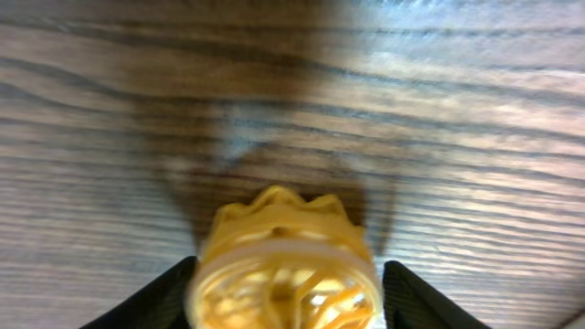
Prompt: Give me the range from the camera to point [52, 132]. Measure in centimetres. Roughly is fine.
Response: 8 cm, roughly.

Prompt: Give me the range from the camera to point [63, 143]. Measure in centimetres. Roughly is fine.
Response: 8 cm, roughly.

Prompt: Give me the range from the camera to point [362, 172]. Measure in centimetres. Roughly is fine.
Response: 8 cm, roughly.

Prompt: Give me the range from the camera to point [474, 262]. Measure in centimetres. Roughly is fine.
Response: 10 cm, roughly.

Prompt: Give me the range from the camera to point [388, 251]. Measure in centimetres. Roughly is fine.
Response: 10 cm, roughly.

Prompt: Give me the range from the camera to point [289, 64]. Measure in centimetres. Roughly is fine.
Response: 7 cm, roughly.

